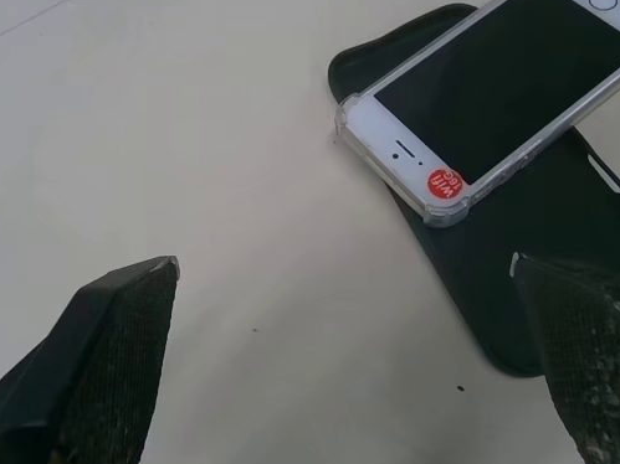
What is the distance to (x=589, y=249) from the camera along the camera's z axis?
16.9 cm

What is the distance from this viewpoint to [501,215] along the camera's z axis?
17.7 cm

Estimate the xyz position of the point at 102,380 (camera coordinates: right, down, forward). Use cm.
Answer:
(-2.8, 2.0, 6.5)

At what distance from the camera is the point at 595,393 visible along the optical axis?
7.4 cm

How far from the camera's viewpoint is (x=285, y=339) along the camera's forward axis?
0.544ft

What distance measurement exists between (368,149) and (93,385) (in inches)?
5.11

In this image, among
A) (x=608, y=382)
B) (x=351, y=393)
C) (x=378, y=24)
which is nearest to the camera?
(x=608, y=382)

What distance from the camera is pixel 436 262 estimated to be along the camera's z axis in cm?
17.3

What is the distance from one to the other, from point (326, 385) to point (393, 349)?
25mm

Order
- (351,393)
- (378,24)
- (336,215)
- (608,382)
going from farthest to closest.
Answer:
(378,24), (336,215), (351,393), (608,382)

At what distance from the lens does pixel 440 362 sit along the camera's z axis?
16.0cm

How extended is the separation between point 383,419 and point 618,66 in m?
0.152

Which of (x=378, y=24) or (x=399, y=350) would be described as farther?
(x=378, y=24)

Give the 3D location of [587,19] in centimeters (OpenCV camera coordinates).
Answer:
(10.8, -8.3, 18.9)

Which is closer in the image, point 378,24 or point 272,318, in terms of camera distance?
point 272,318

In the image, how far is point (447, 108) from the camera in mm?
179

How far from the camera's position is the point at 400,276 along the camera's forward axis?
6.90 inches

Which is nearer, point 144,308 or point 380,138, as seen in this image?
point 144,308

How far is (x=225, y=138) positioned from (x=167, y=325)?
125 mm

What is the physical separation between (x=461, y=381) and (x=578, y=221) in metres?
0.072

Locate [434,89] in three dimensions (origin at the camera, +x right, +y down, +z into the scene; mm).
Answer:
(46, -53, 183)

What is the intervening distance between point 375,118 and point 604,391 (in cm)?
12.6

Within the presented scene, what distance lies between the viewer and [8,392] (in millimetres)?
59
